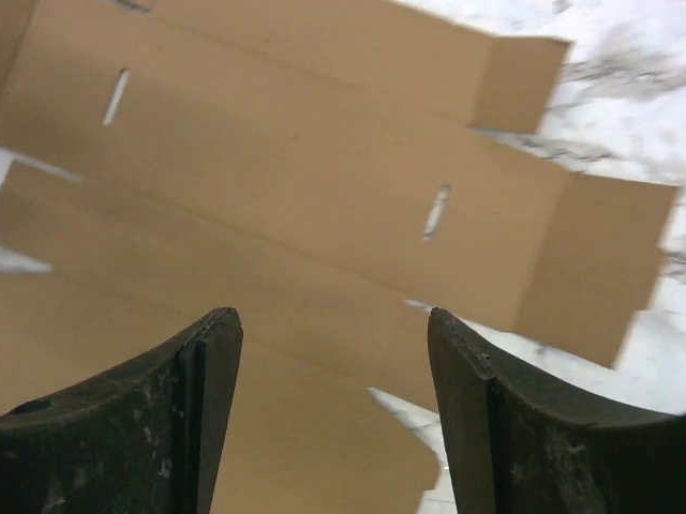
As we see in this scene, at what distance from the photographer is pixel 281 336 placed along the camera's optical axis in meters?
0.236

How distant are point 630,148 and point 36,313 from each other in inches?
12.50

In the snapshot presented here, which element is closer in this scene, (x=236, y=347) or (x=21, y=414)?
(x=21, y=414)

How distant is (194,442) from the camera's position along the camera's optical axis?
10.4 cm

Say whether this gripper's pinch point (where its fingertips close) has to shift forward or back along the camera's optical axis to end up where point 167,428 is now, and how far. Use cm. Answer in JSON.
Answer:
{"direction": "back", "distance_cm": 5.9}

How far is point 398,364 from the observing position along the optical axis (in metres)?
0.235

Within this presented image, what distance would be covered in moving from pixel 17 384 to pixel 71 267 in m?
0.067

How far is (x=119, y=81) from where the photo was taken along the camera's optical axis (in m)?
0.242

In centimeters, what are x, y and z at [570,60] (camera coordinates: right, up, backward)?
(11.8, 10.2, -23.8)

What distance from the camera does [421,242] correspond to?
0.236m

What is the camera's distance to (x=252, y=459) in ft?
0.771

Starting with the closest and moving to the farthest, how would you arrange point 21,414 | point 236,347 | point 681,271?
point 21,414 < point 236,347 < point 681,271

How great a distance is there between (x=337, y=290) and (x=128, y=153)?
12.9 centimetres

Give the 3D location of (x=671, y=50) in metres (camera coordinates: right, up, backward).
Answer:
(0.170, 0.107, -0.237)

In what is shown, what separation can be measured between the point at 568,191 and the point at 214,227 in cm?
18.2

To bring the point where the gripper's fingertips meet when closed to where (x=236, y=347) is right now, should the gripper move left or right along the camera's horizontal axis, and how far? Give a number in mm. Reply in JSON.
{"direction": "left", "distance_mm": 30}

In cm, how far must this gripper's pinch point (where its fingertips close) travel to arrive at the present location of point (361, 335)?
9.0

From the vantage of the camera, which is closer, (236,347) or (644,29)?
(236,347)

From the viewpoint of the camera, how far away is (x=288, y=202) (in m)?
0.238

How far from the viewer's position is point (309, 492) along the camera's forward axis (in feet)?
0.768

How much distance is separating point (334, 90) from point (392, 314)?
0.389ft

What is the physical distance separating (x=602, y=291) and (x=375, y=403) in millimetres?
129

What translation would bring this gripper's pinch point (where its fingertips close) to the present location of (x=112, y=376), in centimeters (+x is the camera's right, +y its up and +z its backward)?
(-4.2, -0.3, 5.9)

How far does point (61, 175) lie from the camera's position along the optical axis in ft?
0.793

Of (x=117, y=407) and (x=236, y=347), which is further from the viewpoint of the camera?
(x=236, y=347)

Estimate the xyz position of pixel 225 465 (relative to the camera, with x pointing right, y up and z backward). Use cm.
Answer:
(-6.0, -10.6, -23.5)

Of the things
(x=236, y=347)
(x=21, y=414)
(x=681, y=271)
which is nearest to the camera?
(x=21, y=414)
